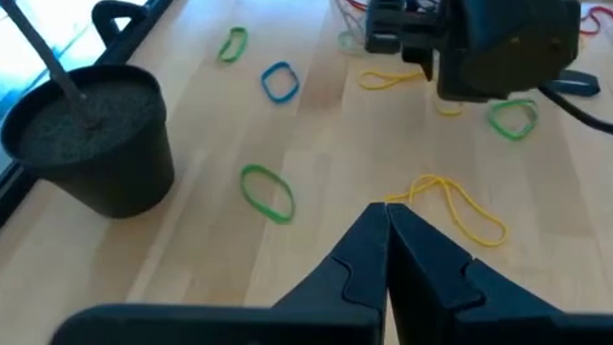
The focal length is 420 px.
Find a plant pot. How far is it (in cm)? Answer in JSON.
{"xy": [106, 160], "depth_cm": 30.9}
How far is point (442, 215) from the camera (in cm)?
37.1
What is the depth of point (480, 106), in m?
0.460
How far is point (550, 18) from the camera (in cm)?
22.5
